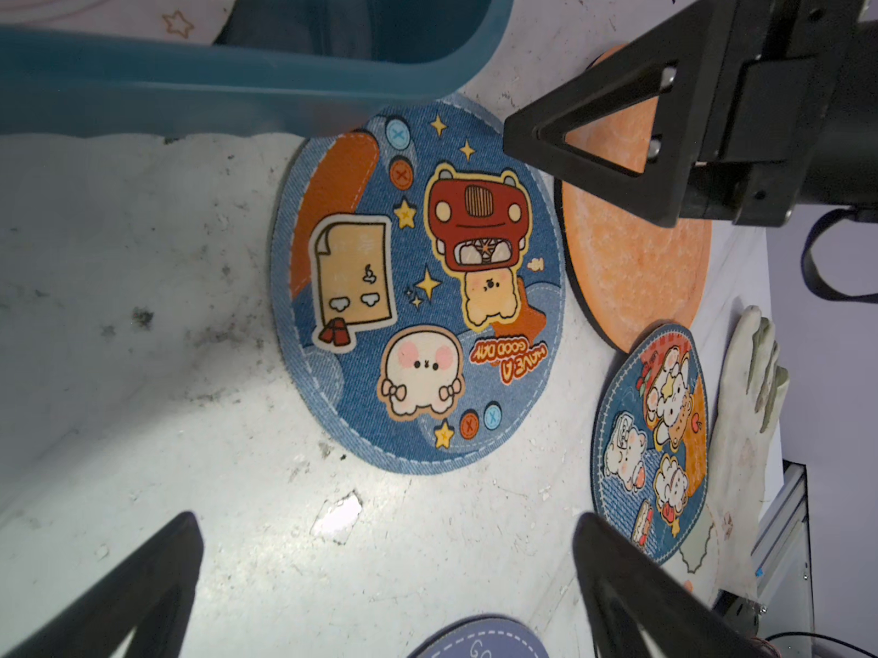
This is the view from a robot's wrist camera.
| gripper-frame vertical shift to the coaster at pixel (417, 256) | 35 mm up |
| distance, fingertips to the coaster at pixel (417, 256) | 117 mm |
